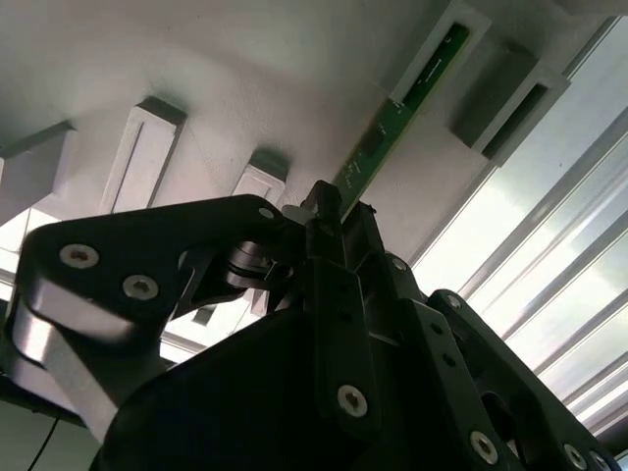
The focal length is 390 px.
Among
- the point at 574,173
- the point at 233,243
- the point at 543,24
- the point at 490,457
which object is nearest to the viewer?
the point at 490,457

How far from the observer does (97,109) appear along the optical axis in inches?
6.12

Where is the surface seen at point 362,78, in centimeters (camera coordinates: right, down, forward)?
(1.9, -5.9, 15.0)

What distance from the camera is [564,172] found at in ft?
0.581

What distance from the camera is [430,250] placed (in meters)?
0.198

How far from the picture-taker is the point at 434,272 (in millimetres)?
205

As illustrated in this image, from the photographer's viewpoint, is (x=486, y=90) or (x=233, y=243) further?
(x=486, y=90)

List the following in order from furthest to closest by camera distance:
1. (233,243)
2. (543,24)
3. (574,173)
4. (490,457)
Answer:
(574,173), (543,24), (233,243), (490,457)

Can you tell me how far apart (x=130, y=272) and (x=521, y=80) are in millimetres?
133

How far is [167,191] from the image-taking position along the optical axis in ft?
0.567

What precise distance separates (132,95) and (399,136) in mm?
105

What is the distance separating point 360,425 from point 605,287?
21.3cm

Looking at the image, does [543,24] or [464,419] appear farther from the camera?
[543,24]

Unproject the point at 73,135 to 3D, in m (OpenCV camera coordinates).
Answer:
(-0.100, -0.040, 0.161)

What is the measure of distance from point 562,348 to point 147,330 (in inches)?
9.88

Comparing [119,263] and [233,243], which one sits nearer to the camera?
[119,263]

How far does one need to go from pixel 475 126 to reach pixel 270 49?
8.2 centimetres

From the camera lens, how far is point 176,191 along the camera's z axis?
17.3cm

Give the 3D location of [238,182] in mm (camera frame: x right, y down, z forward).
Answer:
(-32, -22, 168)

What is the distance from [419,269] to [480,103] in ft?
0.292

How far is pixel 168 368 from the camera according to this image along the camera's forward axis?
0.072 meters

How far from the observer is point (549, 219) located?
0.189 meters

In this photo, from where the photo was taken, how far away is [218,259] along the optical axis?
0.107 m
